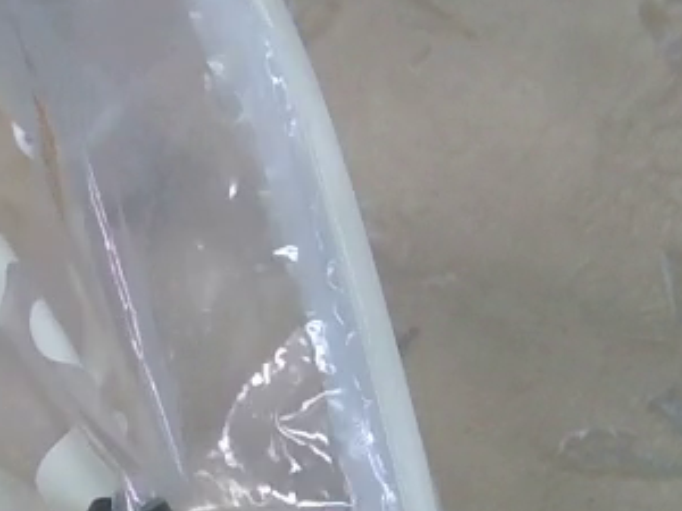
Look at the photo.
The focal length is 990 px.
Say how far the zipper at (321, 312) is from the spot at pixel (471, 346). (Unit: m) No need to be exact. -> 0.16
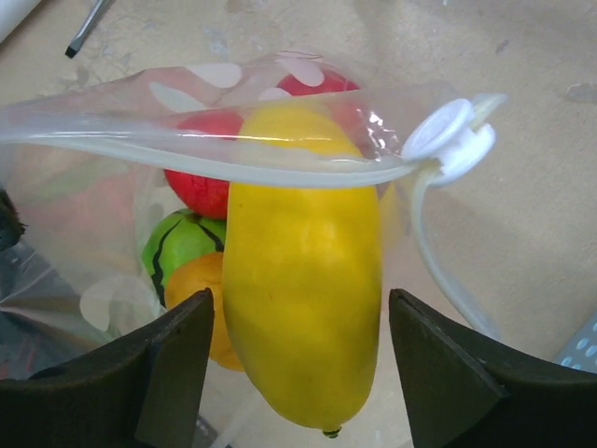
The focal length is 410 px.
Say how far the spot at pixel (175, 275) is from the long yellow fruit at (305, 281). (Unit: m) No need to be exact. -> 0.12
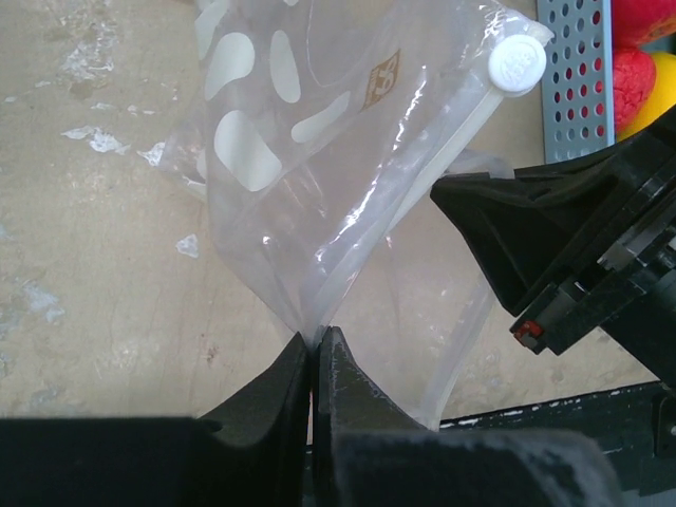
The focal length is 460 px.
Say how far the zipper at (439, 158) is from the spot at pixel (428, 390). (Unit: m) No need to be exact. -> 0.31
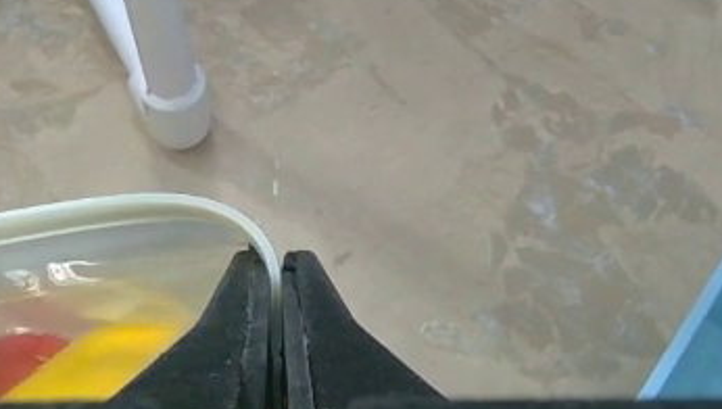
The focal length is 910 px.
Say how far the spot at pixel (629, 178) is from the spot at pixel (464, 42). (Unit: m) No need to be exact. -> 0.12
